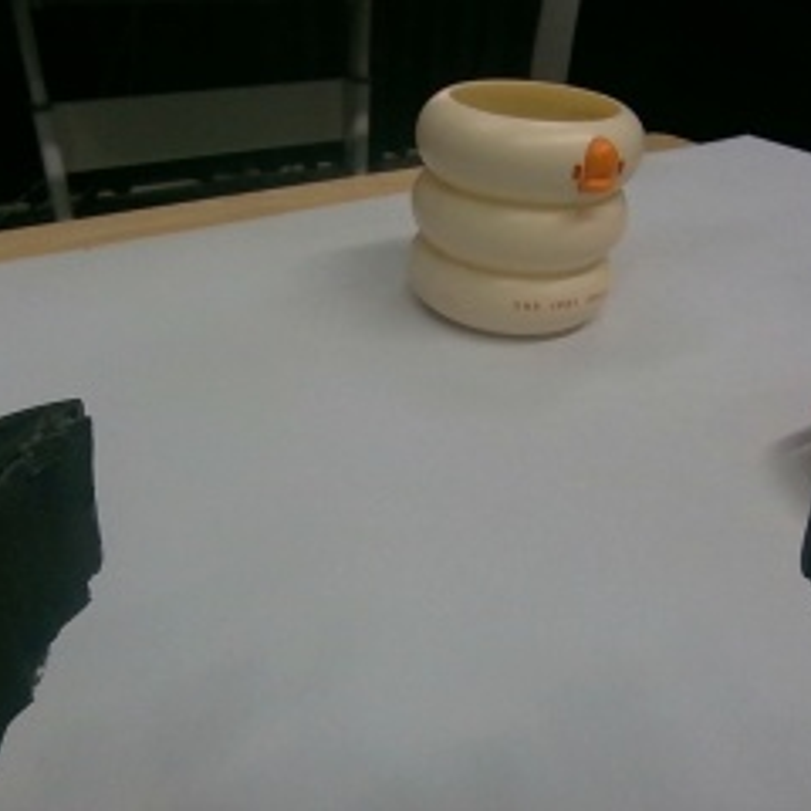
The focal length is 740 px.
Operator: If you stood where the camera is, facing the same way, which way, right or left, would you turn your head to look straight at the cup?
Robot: right
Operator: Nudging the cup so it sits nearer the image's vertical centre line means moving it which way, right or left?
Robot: left
